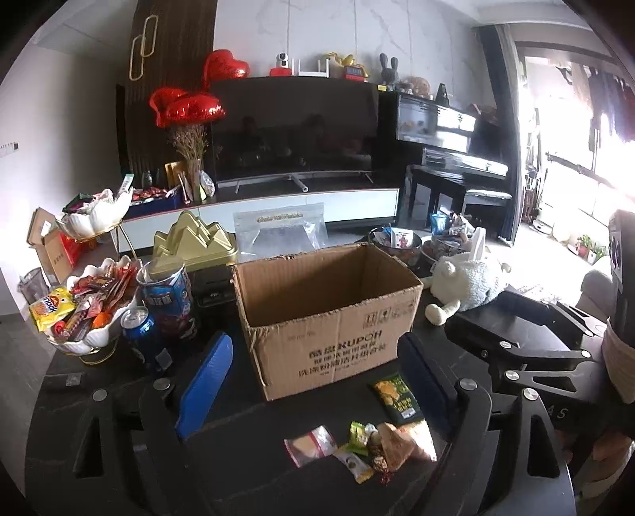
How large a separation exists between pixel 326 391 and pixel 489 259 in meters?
0.469

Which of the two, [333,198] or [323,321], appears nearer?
[323,321]

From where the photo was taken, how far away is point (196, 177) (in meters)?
1.320

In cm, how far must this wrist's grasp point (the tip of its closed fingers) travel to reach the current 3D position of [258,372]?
17.6

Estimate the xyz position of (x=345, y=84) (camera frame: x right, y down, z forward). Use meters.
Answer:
(0.214, -1.277, 1.320)

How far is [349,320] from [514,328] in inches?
17.68

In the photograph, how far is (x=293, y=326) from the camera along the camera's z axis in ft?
0.819

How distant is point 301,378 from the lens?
30.4 centimetres

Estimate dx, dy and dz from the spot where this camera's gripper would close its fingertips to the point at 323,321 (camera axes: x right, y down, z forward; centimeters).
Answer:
(1.0, 2.2, 13.0)

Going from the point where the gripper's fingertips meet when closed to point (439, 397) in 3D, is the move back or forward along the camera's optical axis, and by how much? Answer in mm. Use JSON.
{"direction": "back", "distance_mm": 63}

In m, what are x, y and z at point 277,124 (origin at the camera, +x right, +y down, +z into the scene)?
(-0.245, -0.953, 1.390)

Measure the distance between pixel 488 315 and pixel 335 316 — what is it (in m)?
0.429

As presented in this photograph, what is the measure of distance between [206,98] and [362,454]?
1.546 m

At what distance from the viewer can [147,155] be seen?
1.275 meters

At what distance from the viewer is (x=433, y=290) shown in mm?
512

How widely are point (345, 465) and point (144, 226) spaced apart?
1507 mm

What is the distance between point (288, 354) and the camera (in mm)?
269

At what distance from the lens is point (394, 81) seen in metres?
1.383

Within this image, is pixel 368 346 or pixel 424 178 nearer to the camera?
pixel 368 346

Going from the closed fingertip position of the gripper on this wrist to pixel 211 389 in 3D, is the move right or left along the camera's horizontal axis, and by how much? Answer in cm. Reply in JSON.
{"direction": "left", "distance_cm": 4.2}

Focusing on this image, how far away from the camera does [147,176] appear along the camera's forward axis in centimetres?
130.7

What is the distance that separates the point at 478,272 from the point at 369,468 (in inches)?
17.07

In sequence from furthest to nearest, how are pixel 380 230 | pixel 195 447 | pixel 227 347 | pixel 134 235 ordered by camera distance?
1. pixel 134 235
2. pixel 380 230
3. pixel 195 447
4. pixel 227 347

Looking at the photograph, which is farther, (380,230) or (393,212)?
(393,212)

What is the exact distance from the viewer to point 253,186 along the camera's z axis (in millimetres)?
1536

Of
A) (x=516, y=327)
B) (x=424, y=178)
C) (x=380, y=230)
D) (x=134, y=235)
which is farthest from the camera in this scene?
(x=424, y=178)

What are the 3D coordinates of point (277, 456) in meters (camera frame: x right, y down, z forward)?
(-0.048, 0.239, 0.242)
